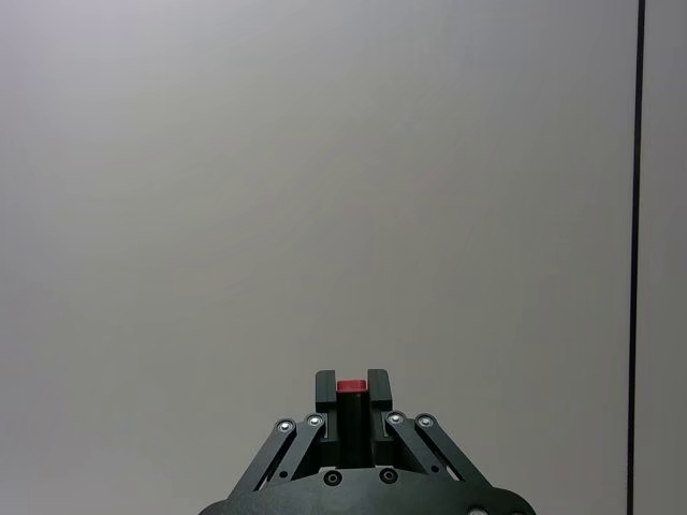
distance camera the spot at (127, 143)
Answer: 43.8 centimetres
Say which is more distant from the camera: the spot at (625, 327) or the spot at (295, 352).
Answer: The spot at (295, 352)
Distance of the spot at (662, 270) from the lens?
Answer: 29.5 centimetres
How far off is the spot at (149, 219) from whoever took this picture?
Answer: 43.3 centimetres
